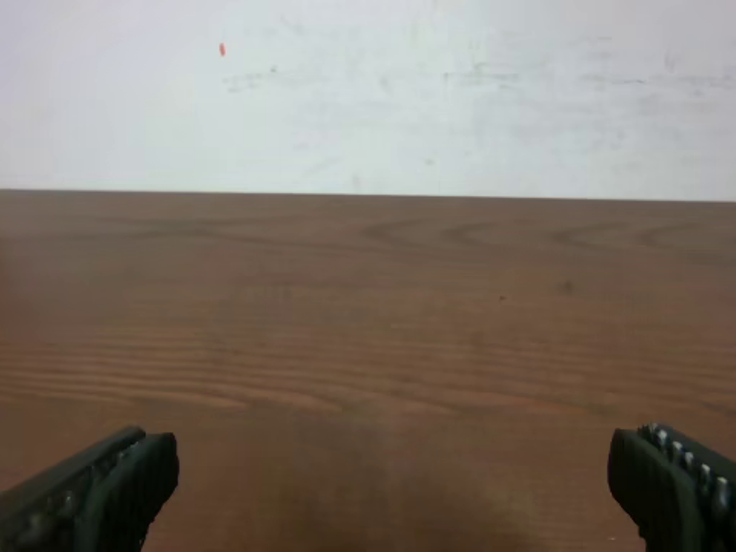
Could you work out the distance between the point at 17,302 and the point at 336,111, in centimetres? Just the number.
36.1
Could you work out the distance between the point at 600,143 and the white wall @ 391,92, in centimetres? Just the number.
24.8
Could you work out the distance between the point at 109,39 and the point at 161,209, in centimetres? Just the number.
18.7
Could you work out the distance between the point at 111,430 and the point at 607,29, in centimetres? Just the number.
57.2
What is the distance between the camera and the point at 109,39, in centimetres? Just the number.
54.8
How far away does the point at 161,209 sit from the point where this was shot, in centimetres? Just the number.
59.4
